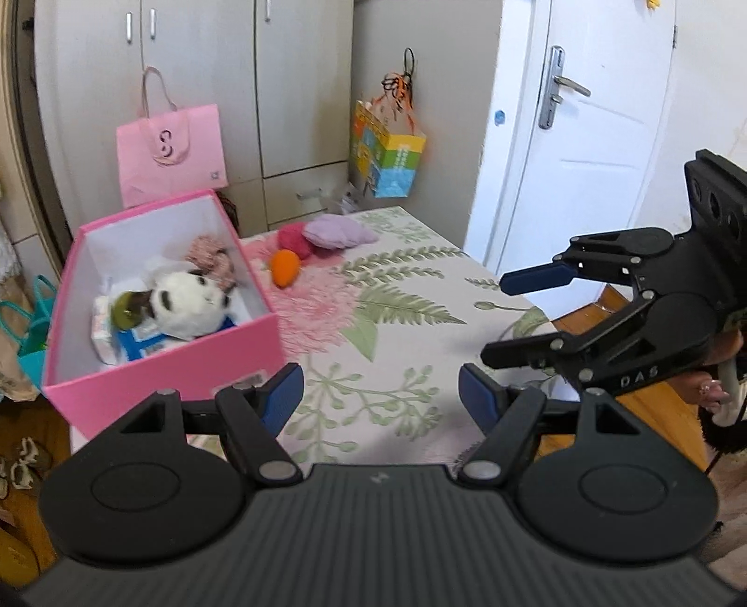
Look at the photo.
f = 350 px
[request] Would a right-to-left scan of this photo reach the white panda plush seen at <187, 303> before the lilac plush seen at <339, 231>?
A: no
B: yes
[reply] A
[request] Suppose wrapping paper unrolled sideways across the frame reached the white panda plush seen at <187, 303> first and the lilac plush seen at <339, 231> second. Which edge, left or right, did it start at?
A: right
B: left
[reply] B
[request] Going by the picture, should the pink box seen at <168, 369> be shifted right or left to make it more off-centre?
A: right
B: left
[reply] B
